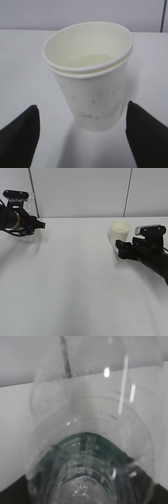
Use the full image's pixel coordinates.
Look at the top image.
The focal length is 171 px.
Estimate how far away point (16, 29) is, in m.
0.43
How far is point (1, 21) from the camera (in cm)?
43.1
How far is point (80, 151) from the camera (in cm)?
16.2
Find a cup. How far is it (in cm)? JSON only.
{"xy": [88, 75], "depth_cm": 11.6}
